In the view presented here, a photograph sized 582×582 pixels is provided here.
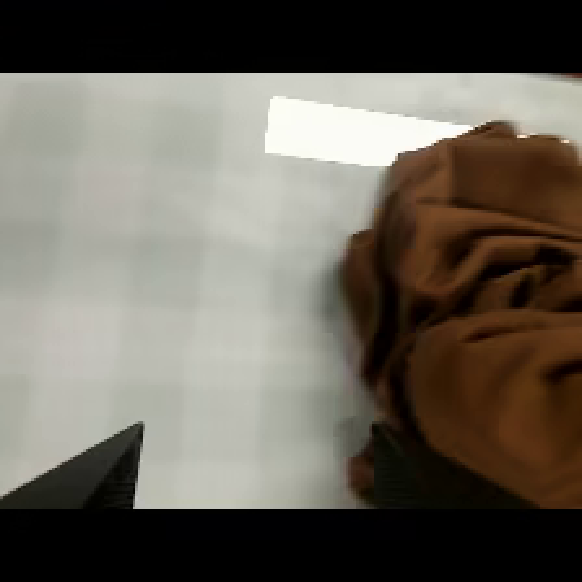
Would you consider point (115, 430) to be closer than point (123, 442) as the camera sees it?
No

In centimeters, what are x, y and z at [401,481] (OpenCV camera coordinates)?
(4.2, 4.5, 16.8)

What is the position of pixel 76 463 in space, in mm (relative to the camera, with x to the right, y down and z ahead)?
(-47, 37, 157)

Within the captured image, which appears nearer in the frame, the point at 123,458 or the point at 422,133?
the point at 123,458

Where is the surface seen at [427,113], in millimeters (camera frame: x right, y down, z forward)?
(108, -130, 369)

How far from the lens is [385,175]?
353mm

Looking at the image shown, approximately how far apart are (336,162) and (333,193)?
0.81 inches

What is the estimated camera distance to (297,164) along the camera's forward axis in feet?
1.128

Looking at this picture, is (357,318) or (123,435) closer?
(123,435)

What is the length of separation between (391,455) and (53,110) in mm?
262

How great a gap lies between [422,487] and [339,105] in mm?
270

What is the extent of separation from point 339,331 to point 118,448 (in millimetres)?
179

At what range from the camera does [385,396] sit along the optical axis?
0.312 metres

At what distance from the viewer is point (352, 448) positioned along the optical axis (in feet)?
1.018

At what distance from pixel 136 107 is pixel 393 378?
20.6 centimetres

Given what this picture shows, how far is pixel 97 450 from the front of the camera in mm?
168

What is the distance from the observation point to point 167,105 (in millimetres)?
339

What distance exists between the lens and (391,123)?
1.189ft

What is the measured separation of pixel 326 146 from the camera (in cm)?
35.1

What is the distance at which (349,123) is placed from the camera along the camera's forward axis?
0.357 m

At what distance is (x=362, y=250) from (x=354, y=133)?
81mm
